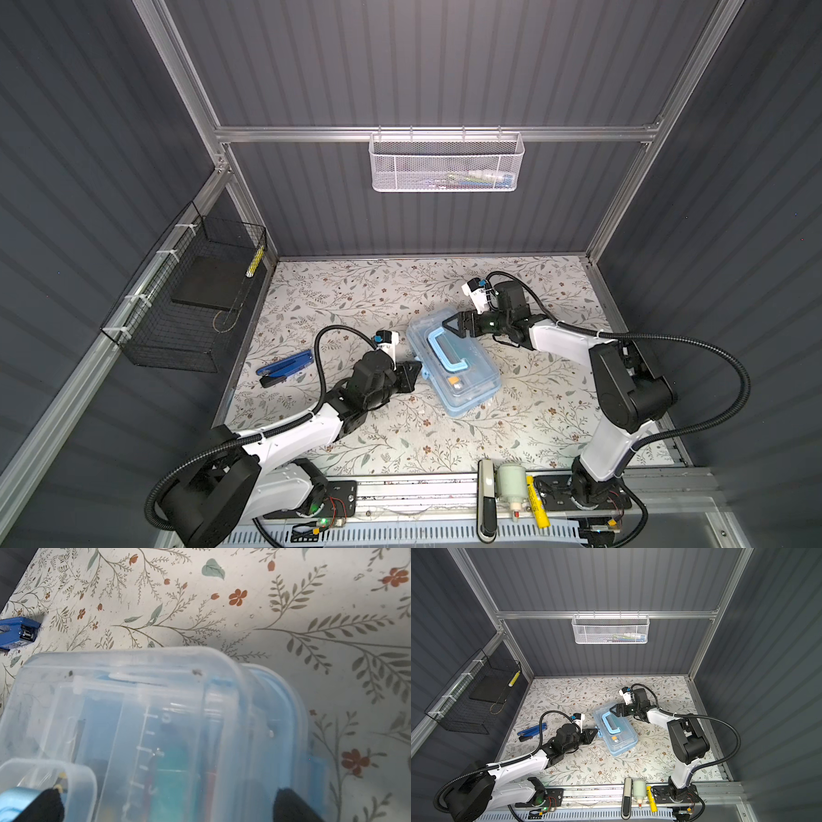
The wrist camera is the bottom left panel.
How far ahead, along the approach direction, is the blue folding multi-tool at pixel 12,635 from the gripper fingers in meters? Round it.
0.34m
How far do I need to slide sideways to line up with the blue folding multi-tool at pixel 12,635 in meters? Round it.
Left 0.25m
